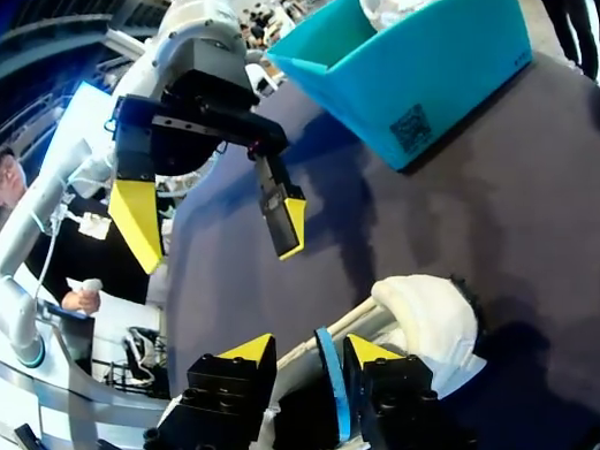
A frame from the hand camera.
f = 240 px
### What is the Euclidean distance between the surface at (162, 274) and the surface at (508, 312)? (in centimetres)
99.7 centimeters

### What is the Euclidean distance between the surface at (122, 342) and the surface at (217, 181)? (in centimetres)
218.2 centimeters

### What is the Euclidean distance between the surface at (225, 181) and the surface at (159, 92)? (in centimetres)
48.9 centimeters

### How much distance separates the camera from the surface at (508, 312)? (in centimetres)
12.5 centimeters

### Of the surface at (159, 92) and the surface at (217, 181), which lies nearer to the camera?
The surface at (159, 92)

